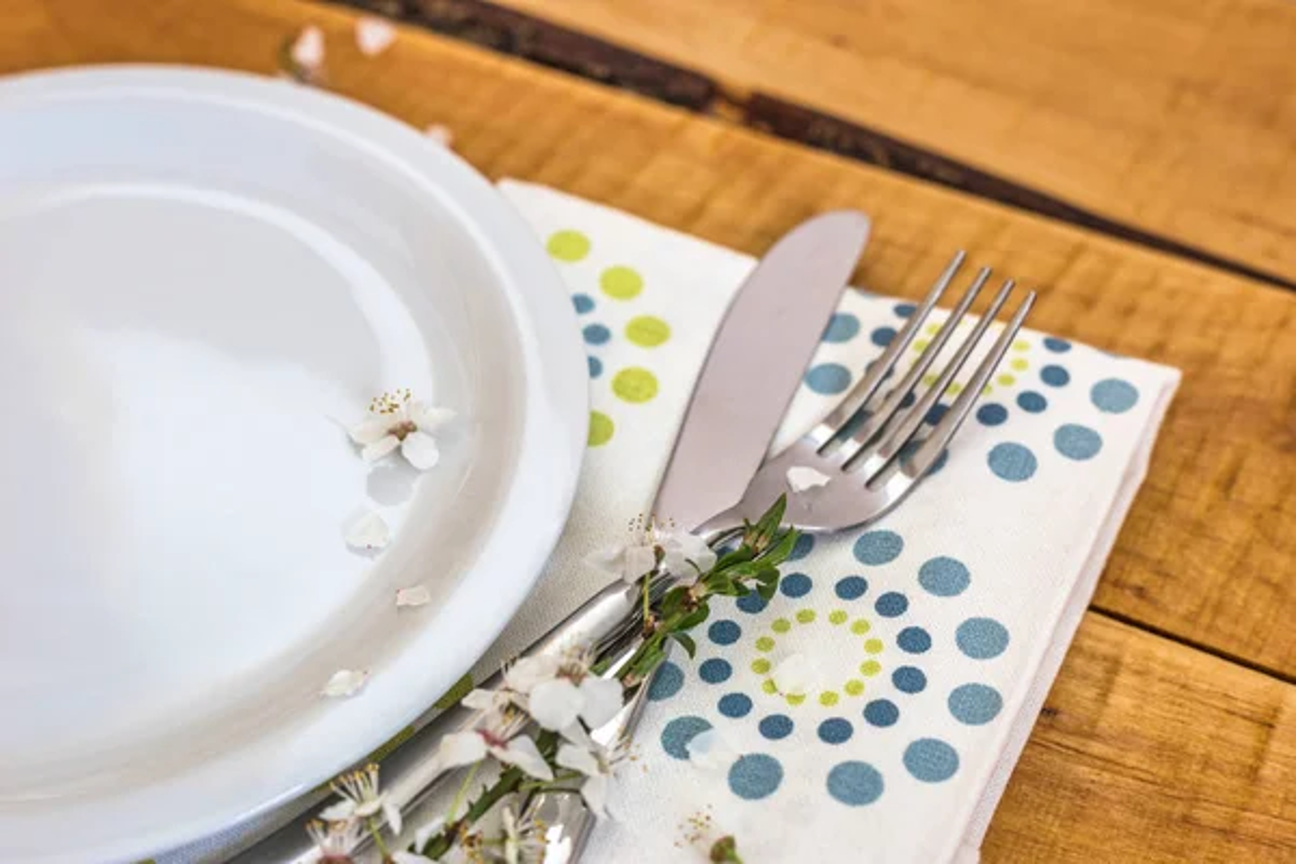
In terms of distance to the camera, between the surface at <921, 677> and the surface at <631, 35> the larger belongs to the surface at <631, 35>.
The distance separating the fork tine at <884, 361> and the surface at <921, 677> is roughly 69 millimeters.
The z-distance from the camera to the silver fork is 418 millimeters.
A straight line from the silver fork at <886, 422> to the surface at <631, 35> would be 146 millimeters long.
The fork tine at <884, 361> lies at roughly 426 millimeters from the camera.
Between the surface at <1068, 428> and the surface at <1104, 126>, the lens is nearest to the surface at <1068, 428>.
Measured point to point, the surface at <1104, 126> and the surface at <1068, 428> are 106 millimeters apart.
